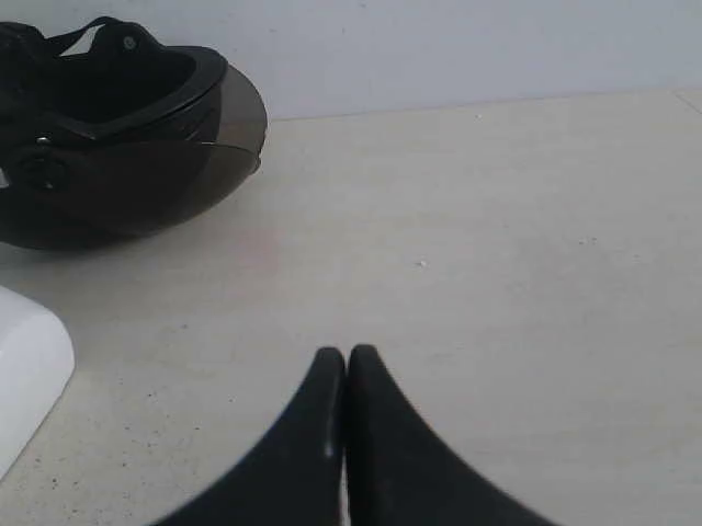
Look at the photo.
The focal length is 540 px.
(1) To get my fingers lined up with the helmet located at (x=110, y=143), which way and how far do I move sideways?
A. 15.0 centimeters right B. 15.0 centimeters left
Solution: B.
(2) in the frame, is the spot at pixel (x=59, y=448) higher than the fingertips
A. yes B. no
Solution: B.
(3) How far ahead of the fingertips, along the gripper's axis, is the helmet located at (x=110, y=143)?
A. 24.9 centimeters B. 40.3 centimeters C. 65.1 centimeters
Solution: A.
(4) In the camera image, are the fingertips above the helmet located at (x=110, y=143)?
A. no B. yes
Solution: A.
